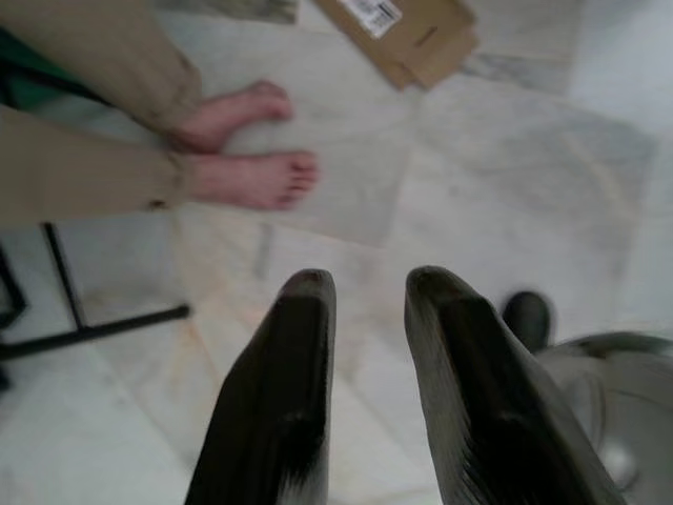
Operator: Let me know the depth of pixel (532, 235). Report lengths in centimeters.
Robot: Maybe 60.3 centimeters.
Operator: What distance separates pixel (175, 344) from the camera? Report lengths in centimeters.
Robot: It's roughly 75.5 centimeters from the lens.
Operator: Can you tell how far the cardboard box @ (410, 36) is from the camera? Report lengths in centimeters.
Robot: Roughly 64.1 centimeters.
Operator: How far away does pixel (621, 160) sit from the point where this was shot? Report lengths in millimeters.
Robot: That's 585 millimeters.
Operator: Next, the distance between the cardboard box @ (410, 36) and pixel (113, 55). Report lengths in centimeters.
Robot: ~41.8 centimeters
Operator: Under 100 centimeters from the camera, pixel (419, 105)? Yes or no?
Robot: yes
